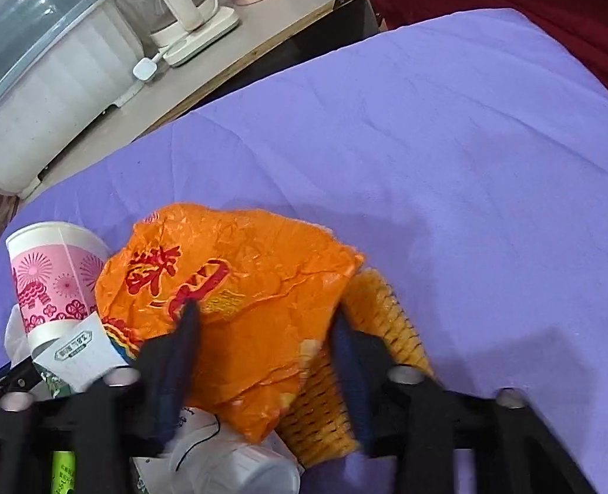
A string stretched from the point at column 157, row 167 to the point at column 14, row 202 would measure 474 mm.
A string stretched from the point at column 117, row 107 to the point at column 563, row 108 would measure 598 mm.
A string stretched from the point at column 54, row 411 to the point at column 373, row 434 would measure 74 mm.
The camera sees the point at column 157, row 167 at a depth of 287 mm.
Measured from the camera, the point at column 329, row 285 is 116 mm away.
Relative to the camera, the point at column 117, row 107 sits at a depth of 512 mm.
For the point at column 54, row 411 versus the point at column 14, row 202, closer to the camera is the point at column 54, row 411.
